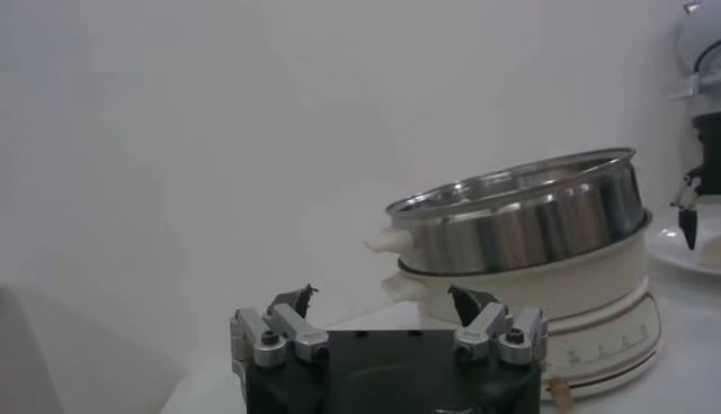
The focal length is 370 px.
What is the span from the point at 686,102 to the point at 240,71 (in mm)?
1093

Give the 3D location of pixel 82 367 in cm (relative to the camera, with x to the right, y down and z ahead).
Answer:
(-48.2, 27.4, 63.3)

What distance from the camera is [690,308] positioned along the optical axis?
0.489 m

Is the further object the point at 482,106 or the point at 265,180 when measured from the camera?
the point at 482,106

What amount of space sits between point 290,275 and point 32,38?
0.575m

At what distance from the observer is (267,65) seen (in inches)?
27.02

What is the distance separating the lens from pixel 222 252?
0.681 meters

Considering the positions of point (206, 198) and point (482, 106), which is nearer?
point (206, 198)

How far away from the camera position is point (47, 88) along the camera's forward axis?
60.1 cm

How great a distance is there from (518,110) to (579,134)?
0.568 feet

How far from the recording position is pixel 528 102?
833mm

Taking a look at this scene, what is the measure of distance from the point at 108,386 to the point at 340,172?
1.846ft

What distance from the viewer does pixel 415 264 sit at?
0.394 m

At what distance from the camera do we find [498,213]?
1.051ft

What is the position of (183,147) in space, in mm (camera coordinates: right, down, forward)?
(-319, -108, 655)

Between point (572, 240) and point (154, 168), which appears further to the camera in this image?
point (154, 168)

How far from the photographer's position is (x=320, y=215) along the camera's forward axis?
28.47 inches

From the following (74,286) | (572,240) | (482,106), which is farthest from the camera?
(482,106)

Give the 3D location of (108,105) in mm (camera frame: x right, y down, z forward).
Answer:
(-431, -176, 623)

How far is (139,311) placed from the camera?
650 millimetres

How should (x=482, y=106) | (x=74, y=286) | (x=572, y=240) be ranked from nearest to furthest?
(x=572, y=240) < (x=74, y=286) < (x=482, y=106)

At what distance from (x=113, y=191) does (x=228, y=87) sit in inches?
10.57

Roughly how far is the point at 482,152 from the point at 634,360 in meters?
0.546
